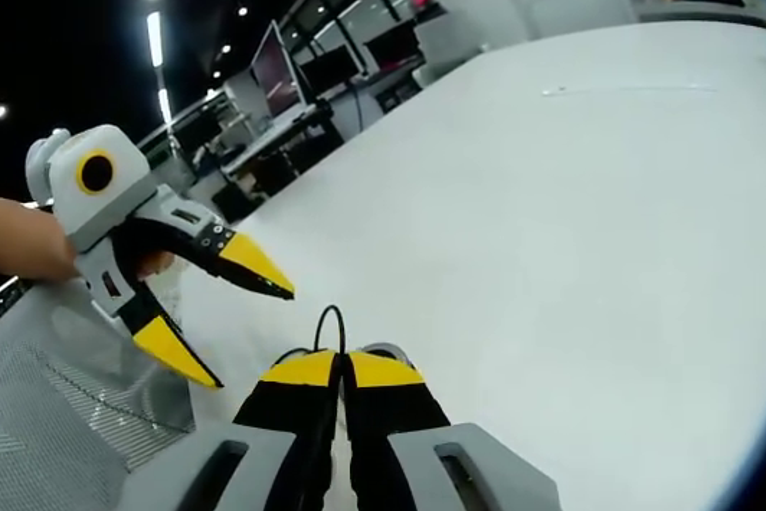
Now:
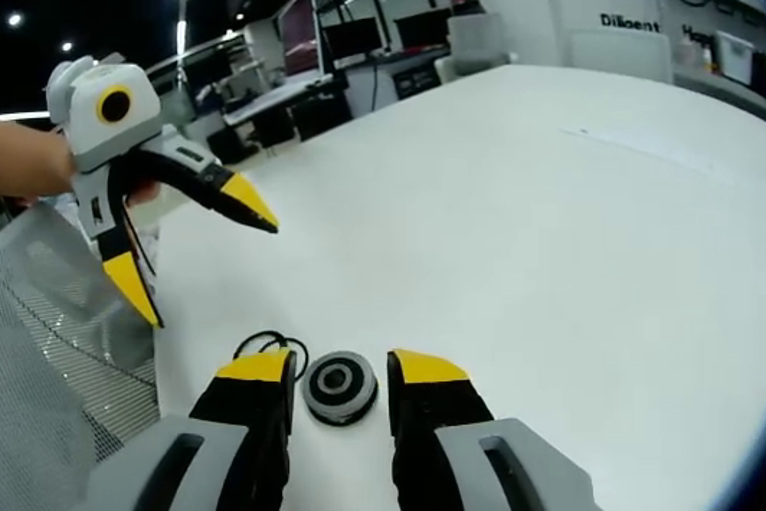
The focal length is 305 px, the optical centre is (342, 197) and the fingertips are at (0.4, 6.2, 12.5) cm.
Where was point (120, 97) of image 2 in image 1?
[99, 162]
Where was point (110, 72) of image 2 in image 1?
[84, 138]
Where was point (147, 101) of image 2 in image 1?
[132, 162]
